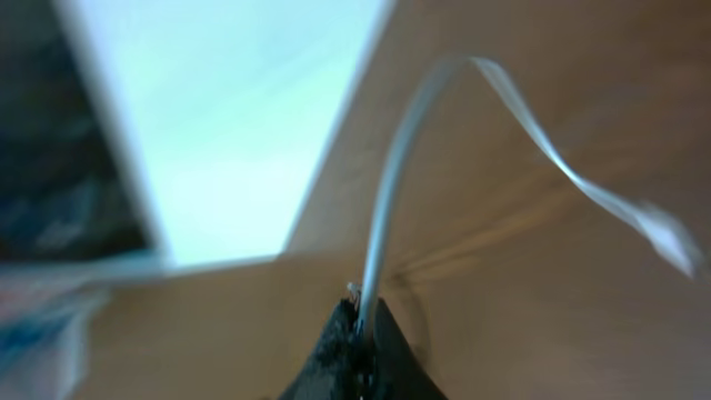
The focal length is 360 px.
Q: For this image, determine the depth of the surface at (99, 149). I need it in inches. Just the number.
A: 27.4
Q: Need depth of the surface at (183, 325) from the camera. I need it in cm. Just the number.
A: 109.1
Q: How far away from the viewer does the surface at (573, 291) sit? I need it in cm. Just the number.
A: 26.1
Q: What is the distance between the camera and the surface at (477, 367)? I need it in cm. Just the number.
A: 36.3
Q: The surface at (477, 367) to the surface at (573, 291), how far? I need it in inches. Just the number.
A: 5.9
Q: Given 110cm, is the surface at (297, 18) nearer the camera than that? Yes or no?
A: yes
